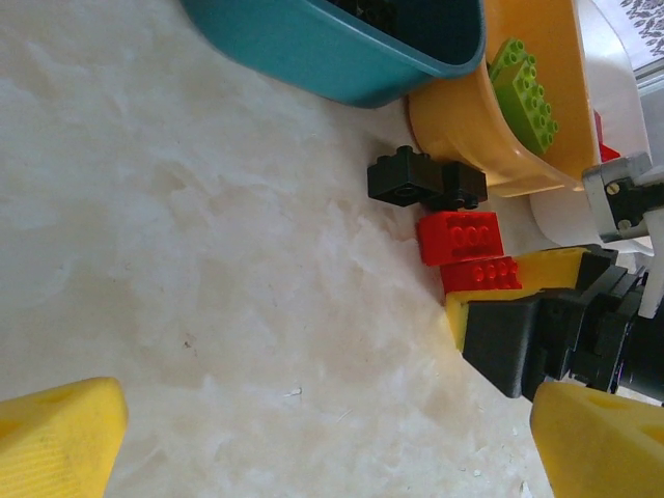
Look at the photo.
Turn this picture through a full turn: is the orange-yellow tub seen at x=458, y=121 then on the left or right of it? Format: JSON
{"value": "right"}

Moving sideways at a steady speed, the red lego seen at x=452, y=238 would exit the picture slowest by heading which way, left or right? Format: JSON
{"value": "left"}

